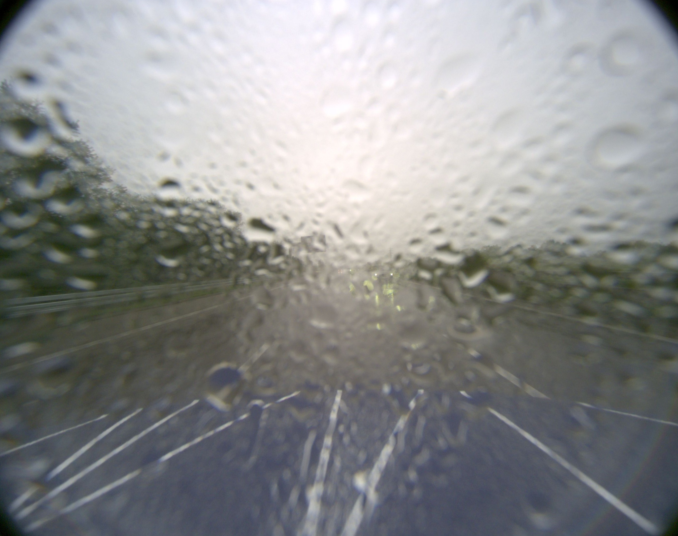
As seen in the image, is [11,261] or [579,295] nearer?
[579,295]

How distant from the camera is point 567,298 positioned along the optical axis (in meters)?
7.60

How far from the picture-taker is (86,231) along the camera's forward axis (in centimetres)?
1530

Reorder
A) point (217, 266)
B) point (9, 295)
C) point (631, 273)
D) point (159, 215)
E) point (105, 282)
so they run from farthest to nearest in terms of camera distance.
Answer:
point (217, 266), point (159, 215), point (105, 282), point (9, 295), point (631, 273)

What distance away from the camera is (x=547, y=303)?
847cm

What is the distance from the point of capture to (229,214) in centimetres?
4405

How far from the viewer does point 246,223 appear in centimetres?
4688

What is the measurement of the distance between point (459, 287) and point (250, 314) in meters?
12.6

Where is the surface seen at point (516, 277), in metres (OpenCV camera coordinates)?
(8.41, 0.46, 11.29)

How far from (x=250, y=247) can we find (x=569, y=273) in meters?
47.5

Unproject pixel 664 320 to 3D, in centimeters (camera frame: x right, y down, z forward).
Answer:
(717, 116, 524)

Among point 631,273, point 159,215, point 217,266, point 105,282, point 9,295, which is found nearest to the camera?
point 631,273

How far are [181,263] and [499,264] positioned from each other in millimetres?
32820

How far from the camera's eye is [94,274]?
13.5 m

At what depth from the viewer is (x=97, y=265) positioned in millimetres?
13631

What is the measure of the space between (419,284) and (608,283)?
39.4ft

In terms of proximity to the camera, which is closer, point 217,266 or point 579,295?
point 579,295

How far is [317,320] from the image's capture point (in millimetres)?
7075

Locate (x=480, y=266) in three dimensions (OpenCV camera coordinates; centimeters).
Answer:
(765, -6, 1288)

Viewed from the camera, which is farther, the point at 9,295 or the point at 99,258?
the point at 99,258

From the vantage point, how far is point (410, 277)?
25.7m

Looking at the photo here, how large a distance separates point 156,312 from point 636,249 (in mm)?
79250

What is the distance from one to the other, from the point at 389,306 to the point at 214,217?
121ft
